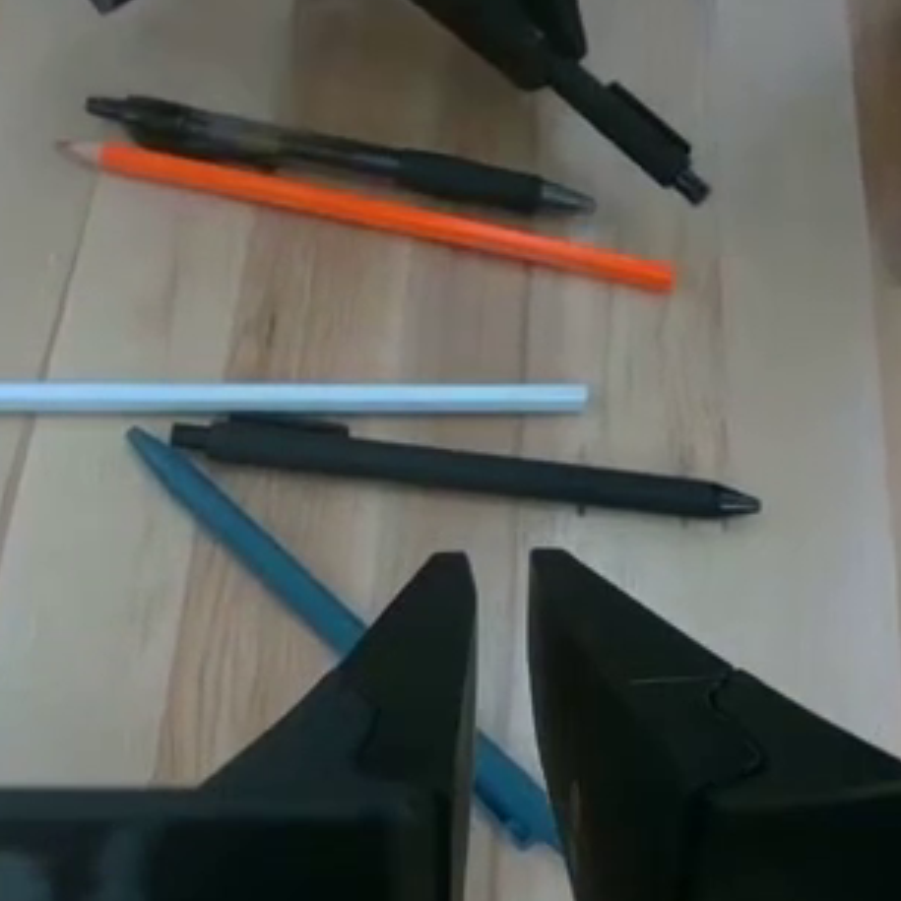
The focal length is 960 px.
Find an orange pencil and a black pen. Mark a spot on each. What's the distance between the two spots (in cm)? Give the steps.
Orange pencil: pixel (406, 211), depth ≈ 26.3 cm
Black pen: pixel (335, 158), depth ≈ 26.8 cm
Gap across the image ≈ 2.5 cm
Depth gap = 26.8 − 26.3 = 0.5 cm
Total distance = √(gap across the image² + depth gap²) = √(2.5² + 0.5²) = 2.5 cm
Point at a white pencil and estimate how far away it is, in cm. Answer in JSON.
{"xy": [258, 400], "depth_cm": 24.1}
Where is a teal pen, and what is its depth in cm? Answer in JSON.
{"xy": [273, 565], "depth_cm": 22.5}
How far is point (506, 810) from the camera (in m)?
0.211
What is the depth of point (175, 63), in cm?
28.0
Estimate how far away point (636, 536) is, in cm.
24.1
